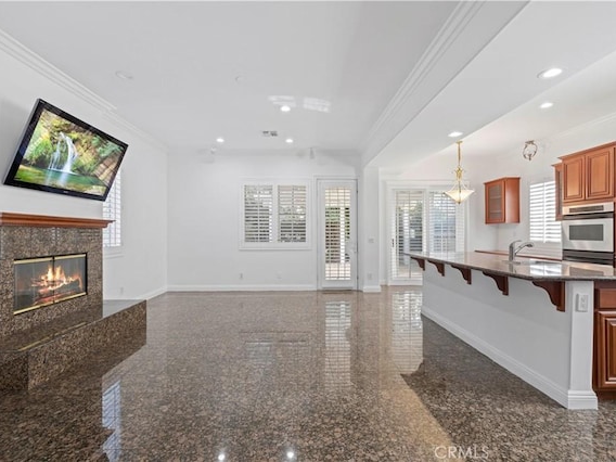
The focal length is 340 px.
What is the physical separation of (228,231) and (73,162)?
11.6ft

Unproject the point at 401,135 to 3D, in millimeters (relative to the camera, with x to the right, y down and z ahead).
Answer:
(1214, -1243, 4347)

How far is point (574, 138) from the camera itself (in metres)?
5.39

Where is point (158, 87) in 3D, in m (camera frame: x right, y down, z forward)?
(-1.72, -1.66, 3.88)

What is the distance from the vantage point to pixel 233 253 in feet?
22.6

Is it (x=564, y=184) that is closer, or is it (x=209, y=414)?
(x=209, y=414)

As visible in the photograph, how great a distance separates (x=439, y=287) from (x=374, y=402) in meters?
2.44

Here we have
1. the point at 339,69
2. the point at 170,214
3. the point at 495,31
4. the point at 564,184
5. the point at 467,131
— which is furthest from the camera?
the point at 170,214

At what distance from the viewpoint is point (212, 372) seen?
2.93 m

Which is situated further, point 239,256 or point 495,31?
point 239,256

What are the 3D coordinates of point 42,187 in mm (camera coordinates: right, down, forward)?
(-2578, -428, 3268)

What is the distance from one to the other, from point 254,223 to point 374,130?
306 cm

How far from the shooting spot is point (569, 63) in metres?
2.48

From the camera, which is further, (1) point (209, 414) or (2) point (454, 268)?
(2) point (454, 268)

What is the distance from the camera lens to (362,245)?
22.5 ft

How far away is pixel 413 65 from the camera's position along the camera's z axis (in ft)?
10.8

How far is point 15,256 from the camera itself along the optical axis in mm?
2967

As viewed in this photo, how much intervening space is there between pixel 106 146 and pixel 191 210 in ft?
9.74

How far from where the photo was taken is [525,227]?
21.8 feet

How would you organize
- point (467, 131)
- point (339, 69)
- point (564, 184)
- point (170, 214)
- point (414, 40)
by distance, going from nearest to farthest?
1. point (414, 40)
2. point (339, 69)
3. point (467, 131)
4. point (564, 184)
5. point (170, 214)

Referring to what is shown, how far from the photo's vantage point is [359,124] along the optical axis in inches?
204

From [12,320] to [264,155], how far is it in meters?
4.96

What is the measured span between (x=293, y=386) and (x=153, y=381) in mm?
1159
